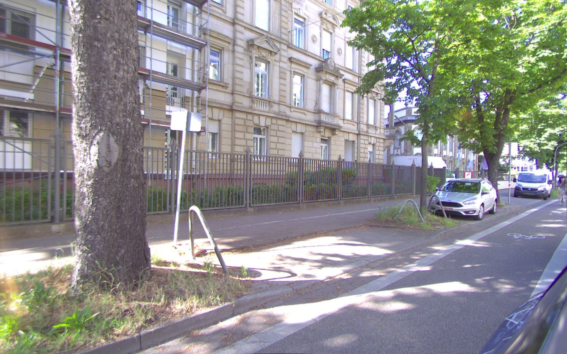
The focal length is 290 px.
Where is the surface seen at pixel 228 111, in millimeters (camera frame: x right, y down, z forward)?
(-2786, -3254, 16055)

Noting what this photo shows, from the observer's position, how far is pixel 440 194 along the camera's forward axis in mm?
11516

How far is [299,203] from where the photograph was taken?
37.2 ft

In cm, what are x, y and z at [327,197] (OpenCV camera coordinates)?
(209, 102, 1299)

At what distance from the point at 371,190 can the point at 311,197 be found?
3214mm

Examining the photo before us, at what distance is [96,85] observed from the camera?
2.96 meters

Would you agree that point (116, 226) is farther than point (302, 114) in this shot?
No

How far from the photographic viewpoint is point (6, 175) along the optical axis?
231 inches

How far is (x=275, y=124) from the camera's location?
1807cm

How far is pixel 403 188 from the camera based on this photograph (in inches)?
705

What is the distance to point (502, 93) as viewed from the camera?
46.8 feet

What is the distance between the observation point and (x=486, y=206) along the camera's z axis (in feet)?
36.1

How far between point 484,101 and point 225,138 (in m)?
15.3

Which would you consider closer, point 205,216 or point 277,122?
point 205,216

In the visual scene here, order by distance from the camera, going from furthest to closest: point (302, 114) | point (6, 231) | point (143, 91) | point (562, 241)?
1. point (302, 114)
2. point (562, 241)
3. point (6, 231)
4. point (143, 91)

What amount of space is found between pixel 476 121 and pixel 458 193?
10.3 m

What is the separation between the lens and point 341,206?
1227cm

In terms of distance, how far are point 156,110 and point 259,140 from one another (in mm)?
6171

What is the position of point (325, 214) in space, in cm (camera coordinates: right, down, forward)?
(159, 134, 1009)

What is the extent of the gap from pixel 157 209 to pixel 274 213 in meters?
3.67

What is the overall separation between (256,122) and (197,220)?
9961 millimetres

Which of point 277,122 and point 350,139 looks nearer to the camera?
point 277,122

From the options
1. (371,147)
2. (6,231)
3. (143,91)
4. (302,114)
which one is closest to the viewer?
(143,91)
